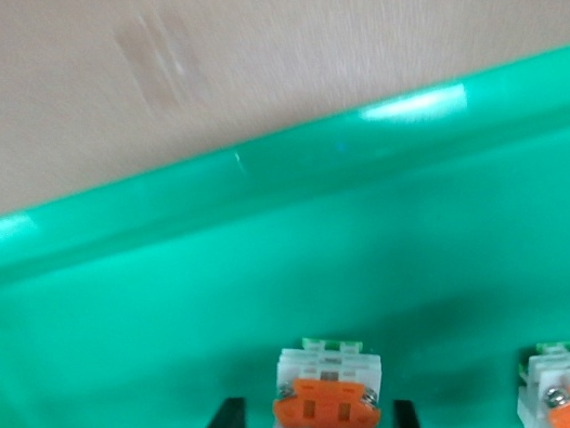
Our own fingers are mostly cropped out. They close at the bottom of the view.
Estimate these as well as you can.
tool tip to the tray @ x=428, y=212, in tool frame
Measure in centimetres. Write numbers in words.
Four centimetres to the right, eight centimetres up, one centimetre back

